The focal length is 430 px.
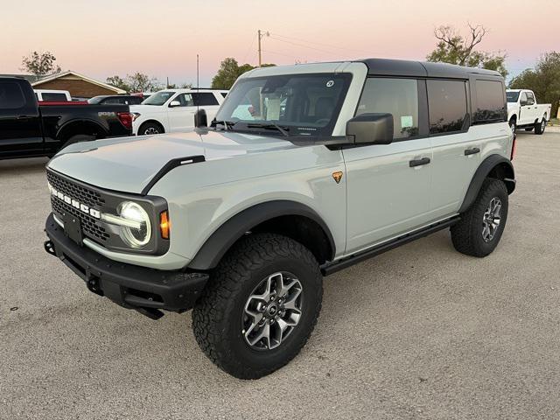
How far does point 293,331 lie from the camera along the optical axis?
270 cm

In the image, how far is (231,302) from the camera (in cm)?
231

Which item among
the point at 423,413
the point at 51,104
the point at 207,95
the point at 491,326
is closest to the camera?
the point at 423,413

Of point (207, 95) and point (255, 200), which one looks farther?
point (207, 95)

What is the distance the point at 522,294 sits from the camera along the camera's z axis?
370cm

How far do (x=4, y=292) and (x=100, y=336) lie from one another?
1274 mm

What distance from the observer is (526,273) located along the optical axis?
13.6 feet

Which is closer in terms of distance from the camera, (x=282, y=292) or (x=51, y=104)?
(x=282, y=292)

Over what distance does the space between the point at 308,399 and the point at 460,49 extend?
52.7m

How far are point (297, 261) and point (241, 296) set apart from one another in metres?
0.42

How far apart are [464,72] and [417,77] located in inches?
34.5

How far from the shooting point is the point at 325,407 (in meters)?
2.34

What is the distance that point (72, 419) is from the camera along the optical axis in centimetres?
224

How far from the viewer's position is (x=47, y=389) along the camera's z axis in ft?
8.07

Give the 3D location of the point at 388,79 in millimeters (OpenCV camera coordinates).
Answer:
(835, -1002, 3299)

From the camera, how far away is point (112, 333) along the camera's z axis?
3047 mm

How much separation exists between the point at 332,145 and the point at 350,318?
1.36 meters

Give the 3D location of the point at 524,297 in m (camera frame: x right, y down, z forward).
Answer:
(2.07, 0.74, 3.65)

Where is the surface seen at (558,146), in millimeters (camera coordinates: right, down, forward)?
(9989, -2274, 15430)

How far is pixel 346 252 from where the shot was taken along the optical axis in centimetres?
307

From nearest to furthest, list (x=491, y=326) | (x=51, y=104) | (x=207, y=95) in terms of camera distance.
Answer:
(x=491, y=326) → (x=51, y=104) → (x=207, y=95)

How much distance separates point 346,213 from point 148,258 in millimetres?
1362
